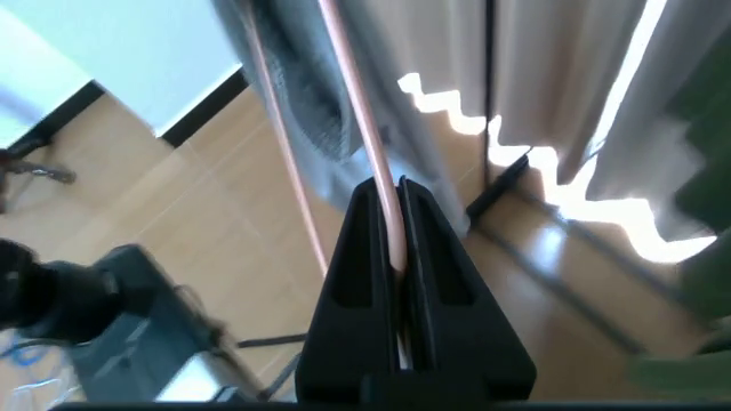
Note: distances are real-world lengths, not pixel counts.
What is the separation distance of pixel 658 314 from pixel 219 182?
4.808 feet

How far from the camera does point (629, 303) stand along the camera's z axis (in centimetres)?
86.2

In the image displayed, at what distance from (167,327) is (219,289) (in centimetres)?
97.2

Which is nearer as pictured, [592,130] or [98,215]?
[592,130]

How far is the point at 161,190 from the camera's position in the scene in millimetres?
1633

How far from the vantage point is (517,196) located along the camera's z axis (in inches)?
41.24

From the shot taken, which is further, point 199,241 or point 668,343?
point 199,241

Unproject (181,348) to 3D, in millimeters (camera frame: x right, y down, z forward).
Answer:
(-201, 157, 409)

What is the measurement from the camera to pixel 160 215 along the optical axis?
1577mm

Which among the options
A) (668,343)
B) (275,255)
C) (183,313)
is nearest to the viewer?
(183,313)

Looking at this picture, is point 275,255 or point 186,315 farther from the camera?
point 275,255

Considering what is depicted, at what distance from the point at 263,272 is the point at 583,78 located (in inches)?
42.44

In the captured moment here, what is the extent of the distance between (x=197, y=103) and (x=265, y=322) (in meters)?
1.138

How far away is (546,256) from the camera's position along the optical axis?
966 mm

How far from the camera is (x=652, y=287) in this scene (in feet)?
2.820

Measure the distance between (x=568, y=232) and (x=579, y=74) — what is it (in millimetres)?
433

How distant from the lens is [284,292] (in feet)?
4.080

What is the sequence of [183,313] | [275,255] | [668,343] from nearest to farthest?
[183,313] < [668,343] < [275,255]

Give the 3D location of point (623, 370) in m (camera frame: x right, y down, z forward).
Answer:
(0.575, 0.365, 0.822)

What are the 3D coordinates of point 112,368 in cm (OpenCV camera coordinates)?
(-28.7, 18.6, 42.4)

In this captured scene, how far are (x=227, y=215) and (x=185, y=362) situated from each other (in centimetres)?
110.4

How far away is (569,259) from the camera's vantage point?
3.091ft

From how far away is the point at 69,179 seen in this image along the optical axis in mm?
1863
